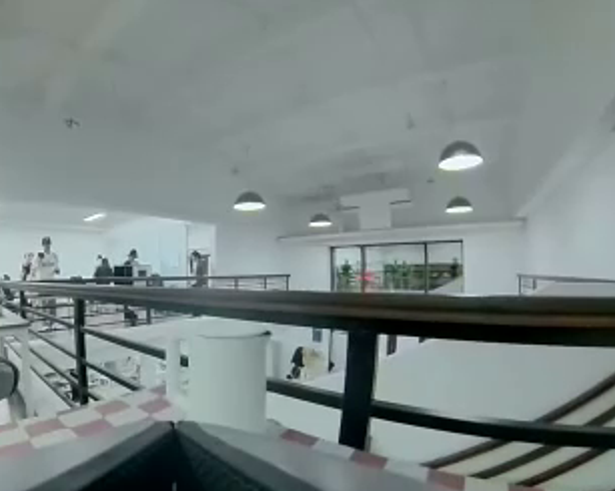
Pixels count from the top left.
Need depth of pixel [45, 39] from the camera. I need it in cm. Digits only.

201.4

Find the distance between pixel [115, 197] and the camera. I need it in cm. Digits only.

408.7

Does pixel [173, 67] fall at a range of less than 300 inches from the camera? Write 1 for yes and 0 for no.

1

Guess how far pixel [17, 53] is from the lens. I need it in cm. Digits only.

194.5

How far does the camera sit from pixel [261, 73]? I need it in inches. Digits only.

141.6

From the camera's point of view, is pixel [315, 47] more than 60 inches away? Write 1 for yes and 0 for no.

1

